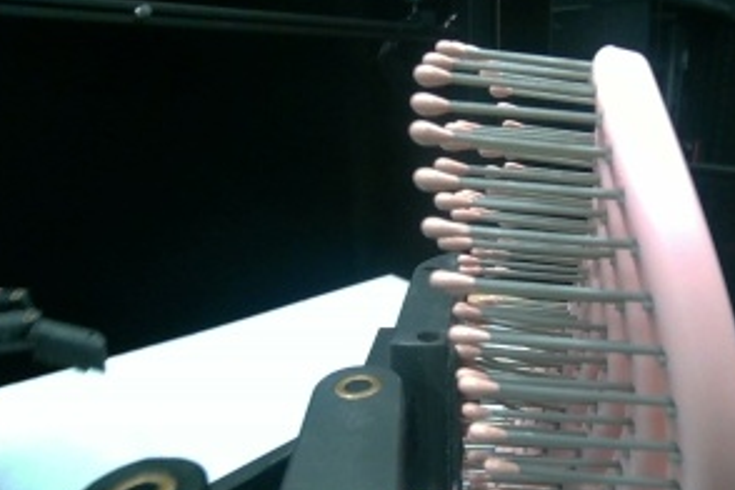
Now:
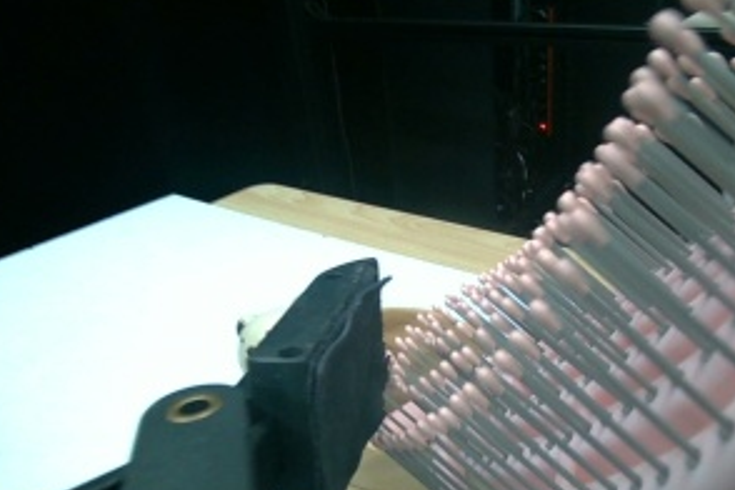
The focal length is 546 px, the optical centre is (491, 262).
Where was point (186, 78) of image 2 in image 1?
[384, 180]
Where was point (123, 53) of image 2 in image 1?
[346, 159]
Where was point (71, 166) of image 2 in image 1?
[292, 239]
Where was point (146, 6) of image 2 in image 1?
[368, 126]
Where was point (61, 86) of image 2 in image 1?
[300, 180]
